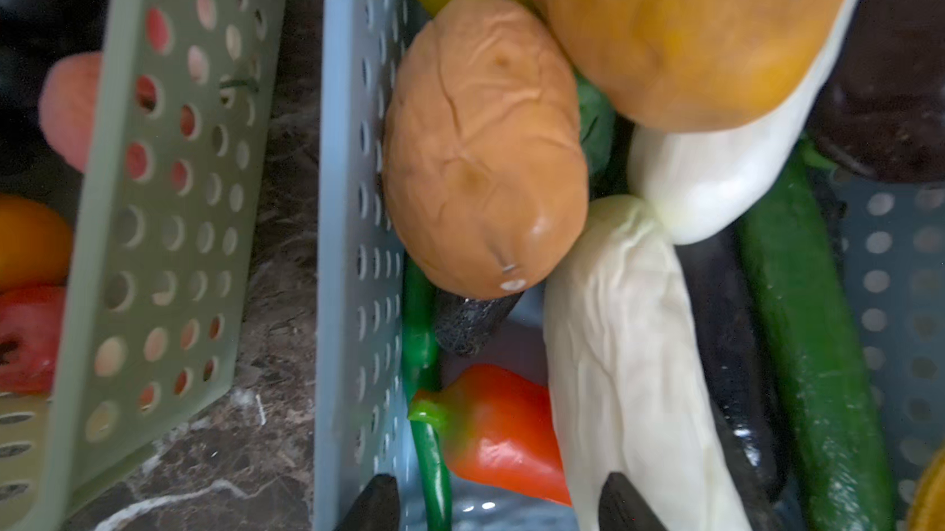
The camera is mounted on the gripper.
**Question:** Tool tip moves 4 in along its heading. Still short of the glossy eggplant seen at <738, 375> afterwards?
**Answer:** no

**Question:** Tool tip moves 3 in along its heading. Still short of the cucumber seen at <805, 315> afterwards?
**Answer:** no

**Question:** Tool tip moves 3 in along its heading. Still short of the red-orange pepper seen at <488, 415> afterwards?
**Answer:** no

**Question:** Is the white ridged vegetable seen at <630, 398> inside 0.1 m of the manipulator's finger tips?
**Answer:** yes

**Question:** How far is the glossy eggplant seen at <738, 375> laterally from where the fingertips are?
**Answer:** 9.3 cm right

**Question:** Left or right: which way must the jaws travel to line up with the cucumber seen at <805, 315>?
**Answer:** right

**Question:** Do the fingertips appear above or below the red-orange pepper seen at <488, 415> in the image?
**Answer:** below

